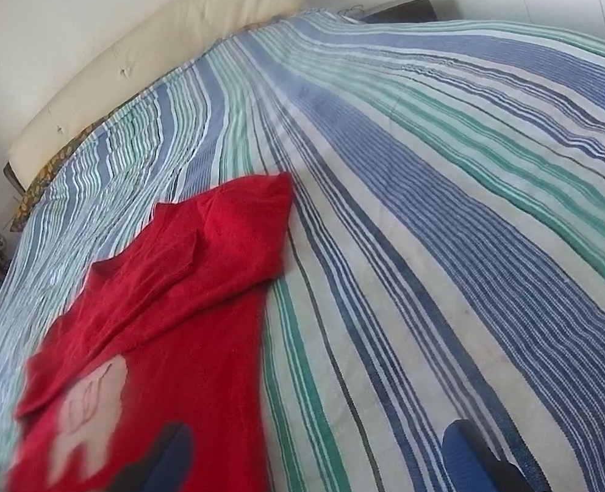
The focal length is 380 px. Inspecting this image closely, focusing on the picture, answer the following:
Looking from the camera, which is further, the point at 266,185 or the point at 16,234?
the point at 16,234

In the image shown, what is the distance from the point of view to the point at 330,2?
148.9 centimetres

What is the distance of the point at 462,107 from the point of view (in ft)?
0.82

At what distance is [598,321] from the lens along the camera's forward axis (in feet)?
0.34

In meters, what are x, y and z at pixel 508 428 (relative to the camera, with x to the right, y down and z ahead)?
(0.068, 0.057, 0.099)

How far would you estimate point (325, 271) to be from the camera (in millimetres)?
211

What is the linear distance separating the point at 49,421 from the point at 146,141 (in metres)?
1.11

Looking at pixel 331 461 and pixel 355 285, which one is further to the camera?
pixel 355 285

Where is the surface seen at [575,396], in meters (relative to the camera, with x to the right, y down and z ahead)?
(0.088, 0.044, 0.091)

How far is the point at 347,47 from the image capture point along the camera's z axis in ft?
2.15

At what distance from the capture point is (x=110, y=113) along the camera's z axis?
1462mm

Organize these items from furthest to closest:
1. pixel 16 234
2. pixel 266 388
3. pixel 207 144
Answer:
1. pixel 16 234
2. pixel 207 144
3. pixel 266 388

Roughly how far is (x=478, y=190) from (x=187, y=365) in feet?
0.65

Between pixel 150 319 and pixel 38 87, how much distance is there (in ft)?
5.95

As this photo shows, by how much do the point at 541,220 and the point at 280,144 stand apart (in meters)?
0.31

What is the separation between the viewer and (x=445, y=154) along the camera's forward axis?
227mm

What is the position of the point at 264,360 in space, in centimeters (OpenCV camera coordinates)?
(-2.0, 5.9, 18.9)

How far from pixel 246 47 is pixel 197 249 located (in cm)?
123.4

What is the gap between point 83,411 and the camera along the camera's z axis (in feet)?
0.81

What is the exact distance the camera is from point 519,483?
0.205 ft

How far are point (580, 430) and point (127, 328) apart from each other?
1.043ft

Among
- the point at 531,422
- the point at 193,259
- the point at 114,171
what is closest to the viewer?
the point at 531,422

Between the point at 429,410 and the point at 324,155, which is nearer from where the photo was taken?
the point at 429,410
